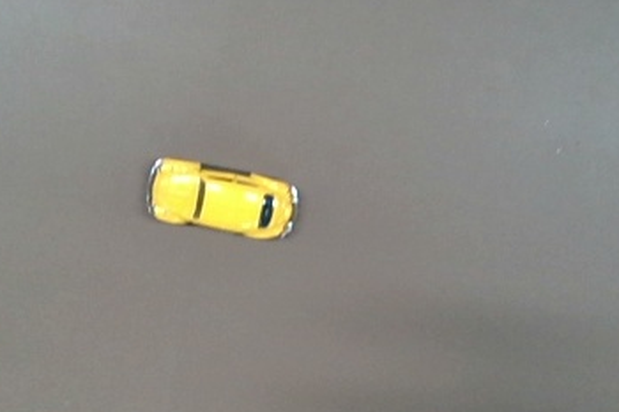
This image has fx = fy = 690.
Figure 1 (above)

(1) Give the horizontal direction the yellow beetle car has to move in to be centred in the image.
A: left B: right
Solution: B
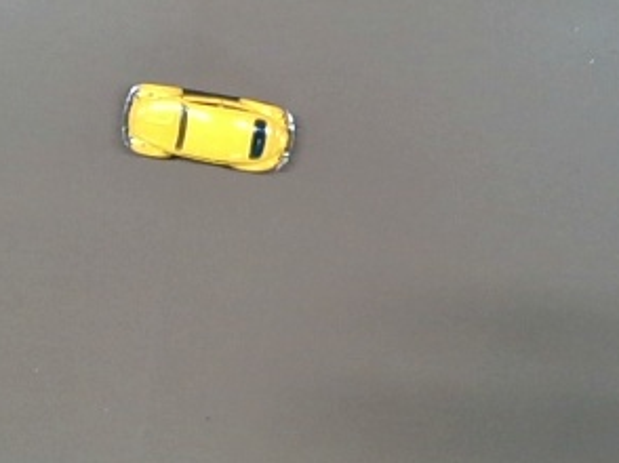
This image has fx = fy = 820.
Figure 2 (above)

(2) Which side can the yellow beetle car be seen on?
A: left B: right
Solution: A
